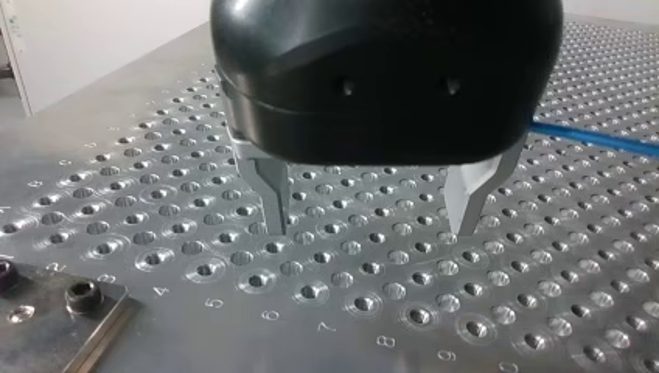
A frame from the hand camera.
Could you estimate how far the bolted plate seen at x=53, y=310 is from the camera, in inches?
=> Around 5.9 in.
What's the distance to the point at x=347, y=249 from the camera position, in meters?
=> Approximately 0.195 m.
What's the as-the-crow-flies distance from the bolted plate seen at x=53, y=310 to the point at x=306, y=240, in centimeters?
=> Approximately 9.3 cm.
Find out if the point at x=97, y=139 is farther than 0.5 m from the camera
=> no
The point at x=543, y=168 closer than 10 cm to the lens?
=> no
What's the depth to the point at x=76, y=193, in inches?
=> Its depth is about 8.3 in.
